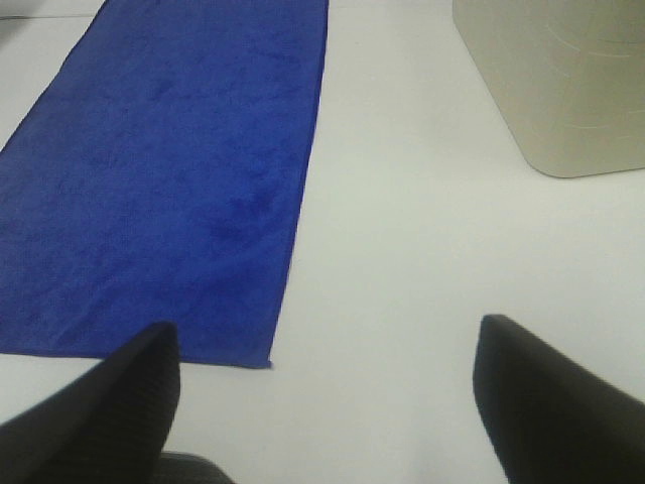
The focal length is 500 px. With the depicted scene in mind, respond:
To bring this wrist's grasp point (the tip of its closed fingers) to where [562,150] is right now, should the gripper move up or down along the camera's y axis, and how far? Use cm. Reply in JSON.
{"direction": "up", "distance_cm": 9.3}

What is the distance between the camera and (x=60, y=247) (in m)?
0.46

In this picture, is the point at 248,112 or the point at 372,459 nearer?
the point at 372,459

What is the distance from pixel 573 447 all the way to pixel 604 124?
1.257 ft

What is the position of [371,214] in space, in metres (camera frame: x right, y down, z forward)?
(0.044, -0.009, 0.455)

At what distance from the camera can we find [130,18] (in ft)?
2.22

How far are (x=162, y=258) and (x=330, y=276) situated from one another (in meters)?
0.15

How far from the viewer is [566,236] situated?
42.3 cm

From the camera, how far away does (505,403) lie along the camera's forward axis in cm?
10.4

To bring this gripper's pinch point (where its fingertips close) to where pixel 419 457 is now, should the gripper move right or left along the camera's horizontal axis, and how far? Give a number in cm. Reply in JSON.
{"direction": "right", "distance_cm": 6.3}

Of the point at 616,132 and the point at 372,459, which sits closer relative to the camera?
the point at 372,459

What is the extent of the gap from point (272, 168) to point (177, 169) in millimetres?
95

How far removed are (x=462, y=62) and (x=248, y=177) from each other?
0.935ft

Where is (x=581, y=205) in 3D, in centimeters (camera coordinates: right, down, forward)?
(22.4, -1.7, 44.1)

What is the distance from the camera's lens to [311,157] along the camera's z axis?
1.649 feet

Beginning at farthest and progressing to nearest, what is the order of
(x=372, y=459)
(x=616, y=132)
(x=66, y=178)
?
(x=66, y=178) > (x=616, y=132) > (x=372, y=459)

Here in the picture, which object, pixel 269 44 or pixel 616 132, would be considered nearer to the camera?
pixel 616 132

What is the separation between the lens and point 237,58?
1.992ft

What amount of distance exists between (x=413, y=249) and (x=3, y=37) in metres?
0.62

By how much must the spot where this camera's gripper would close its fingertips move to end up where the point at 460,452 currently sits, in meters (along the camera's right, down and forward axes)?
(0.088, 0.116, 0.208)

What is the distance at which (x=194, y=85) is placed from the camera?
0.58 meters

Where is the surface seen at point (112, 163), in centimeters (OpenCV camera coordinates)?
(-21.3, -6.2, 51.5)

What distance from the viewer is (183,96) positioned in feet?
1.88

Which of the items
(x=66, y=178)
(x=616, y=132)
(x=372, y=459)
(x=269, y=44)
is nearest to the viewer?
(x=372, y=459)

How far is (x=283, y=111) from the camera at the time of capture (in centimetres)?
54.7

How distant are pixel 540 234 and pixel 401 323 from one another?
0.14 meters

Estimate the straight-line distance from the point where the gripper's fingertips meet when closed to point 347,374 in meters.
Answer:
0.26
